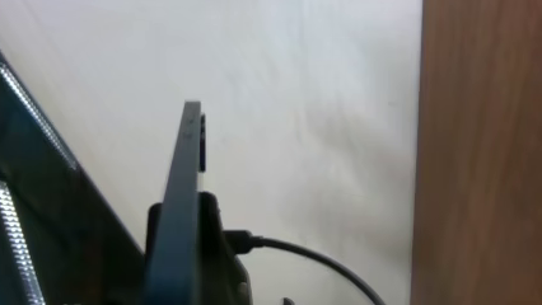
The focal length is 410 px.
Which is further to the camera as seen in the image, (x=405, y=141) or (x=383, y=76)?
(x=405, y=141)

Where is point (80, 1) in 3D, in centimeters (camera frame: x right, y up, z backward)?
(-15.3, 12.1, -34.3)

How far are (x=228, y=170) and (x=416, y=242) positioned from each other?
342mm

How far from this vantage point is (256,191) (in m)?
0.52

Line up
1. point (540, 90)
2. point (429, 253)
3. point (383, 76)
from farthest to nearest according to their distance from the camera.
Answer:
1. point (429, 253)
2. point (383, 76)
3. point (540, 90)

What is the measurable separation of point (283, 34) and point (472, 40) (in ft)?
0.56

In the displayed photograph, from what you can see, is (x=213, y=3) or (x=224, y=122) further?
(x=224, y=122)

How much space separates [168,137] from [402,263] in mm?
480

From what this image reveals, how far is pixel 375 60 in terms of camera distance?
445mm

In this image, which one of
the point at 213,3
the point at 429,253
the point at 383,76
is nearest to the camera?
the point at 213,3

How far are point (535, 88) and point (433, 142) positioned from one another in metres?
0.19

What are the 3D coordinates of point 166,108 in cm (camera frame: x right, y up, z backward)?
(-10.5, 4.3, -41.9)

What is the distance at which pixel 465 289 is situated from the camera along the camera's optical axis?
50.9cm

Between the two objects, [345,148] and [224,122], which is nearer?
[224,122]

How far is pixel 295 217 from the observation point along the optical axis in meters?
0.57

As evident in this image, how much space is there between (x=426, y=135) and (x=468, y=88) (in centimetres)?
12.2

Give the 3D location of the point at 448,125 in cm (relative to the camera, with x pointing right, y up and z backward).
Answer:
(19.0, 2.9, -43.8)

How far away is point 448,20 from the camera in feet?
1.26

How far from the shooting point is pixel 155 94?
407 mm

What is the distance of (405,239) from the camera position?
662 millimetres

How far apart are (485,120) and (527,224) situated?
99mm

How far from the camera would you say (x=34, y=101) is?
0.38 m

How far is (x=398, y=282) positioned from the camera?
0.74 metres
